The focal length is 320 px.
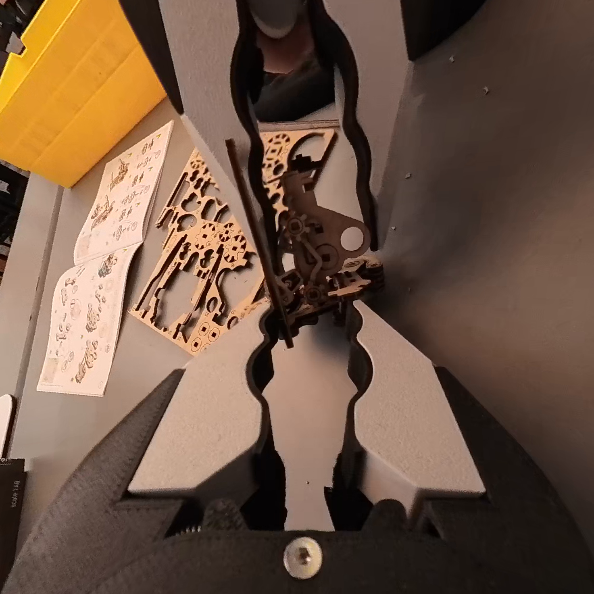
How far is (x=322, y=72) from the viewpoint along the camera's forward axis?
23.8 cm

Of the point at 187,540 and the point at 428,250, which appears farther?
the point at 428,250

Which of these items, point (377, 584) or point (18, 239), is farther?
point (18, 239)

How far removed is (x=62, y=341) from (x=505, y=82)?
0.432 meters

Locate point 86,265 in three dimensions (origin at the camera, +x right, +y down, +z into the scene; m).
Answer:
(-0.229, -0.031, 0.378)

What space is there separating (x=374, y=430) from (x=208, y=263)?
21.9 centimetres

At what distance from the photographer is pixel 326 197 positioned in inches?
8.57

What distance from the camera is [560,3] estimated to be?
0.569 ft

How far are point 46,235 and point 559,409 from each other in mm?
637

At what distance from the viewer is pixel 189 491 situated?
6.1cm

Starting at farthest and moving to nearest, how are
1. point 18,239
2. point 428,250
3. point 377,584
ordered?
point 18,239 > point 428,250 > point 377,584

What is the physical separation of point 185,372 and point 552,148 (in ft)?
0.590

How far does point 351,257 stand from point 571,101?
4.90 inches

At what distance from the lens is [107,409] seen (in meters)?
0.273

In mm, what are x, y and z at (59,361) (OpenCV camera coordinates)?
(-247, 71, 350)

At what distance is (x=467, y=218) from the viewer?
15.8 cm

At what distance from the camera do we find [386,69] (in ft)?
0.388

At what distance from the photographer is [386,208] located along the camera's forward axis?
0.135m

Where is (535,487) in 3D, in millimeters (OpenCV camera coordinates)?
(47, 37, 57)

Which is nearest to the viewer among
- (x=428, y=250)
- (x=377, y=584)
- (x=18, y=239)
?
(x=377, y=584)

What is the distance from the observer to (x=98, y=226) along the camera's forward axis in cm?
40.3

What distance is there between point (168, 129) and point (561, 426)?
43.2cm
